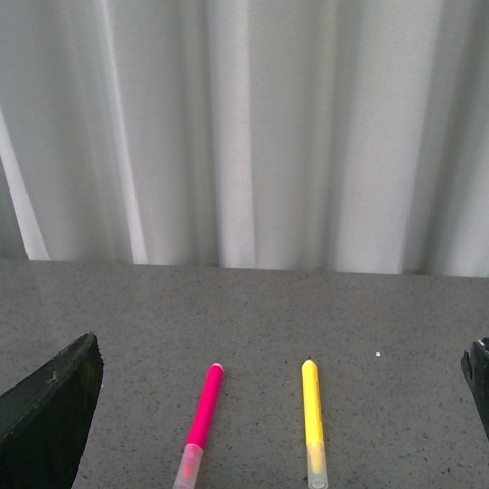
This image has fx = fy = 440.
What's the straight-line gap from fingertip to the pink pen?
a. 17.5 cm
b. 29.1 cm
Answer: b.
